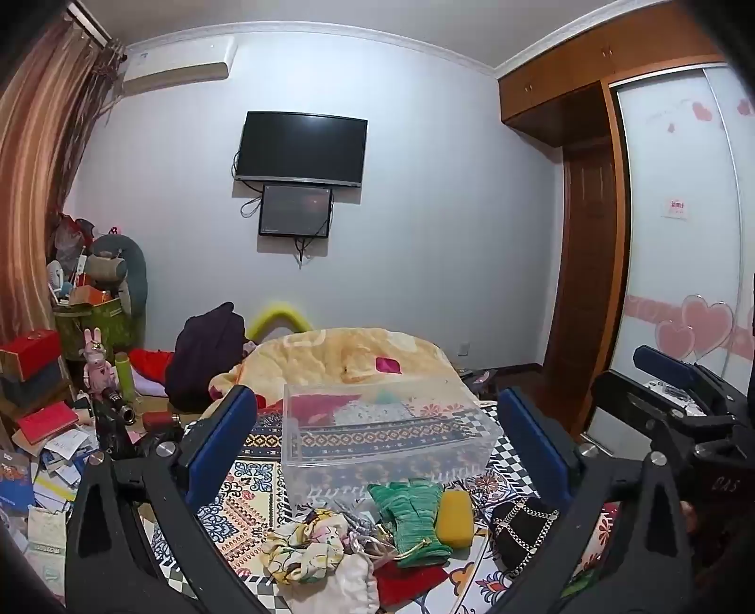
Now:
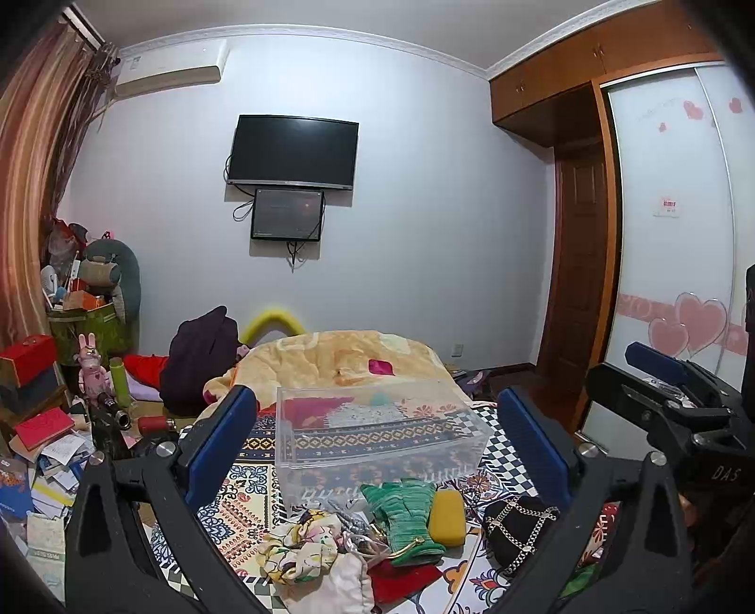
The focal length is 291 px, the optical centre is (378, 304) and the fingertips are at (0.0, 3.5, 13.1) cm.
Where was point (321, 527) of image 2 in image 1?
[327, 527]
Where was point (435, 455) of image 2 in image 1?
[442, 454]
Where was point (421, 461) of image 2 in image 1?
[428, 461]
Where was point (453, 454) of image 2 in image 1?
[460, 454]
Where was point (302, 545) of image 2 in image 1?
[307, 545]
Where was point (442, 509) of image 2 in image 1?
[450, 510]
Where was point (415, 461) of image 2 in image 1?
[422, 461]
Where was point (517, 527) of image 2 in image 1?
[524, 529]
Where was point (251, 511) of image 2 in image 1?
[255, 509]
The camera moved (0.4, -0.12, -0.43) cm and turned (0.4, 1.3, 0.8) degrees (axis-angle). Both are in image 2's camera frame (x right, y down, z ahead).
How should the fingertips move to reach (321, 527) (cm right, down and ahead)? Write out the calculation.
Match in image 1: (327, 527)
Lens distortion: too large to triangulate
Estimated depth ≈ 18.8 cm
Right of the camera ≈ -4.8 cm
Down from the camera ≈ 18.8 cm
From the fingertips = (right, down, depth) − fingertips = (-4.8, 18.8, 18.8) − (0.0, 3.5, 13.1) = (-4.8, 15.3, 5.7) cm
Would closing now pinch that exact spot? no
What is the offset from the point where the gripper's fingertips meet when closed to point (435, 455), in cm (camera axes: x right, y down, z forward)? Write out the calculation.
Match in image 1: (442, 454)
Lens distortion: too large to triangulate
Estimated depth ≈ 29.2 cm
Right of the camera ≈ 6.5 cm
Down from the camera ≈ 16.9 cm
From the fingertips = (right, down, depth) − fingertips = (6.5, 16.9, 29.2) − (0.0, 3.5, 13.1) = (6.5, 13.4, 16.1) cm
Would closing now pinch that exact spot? no
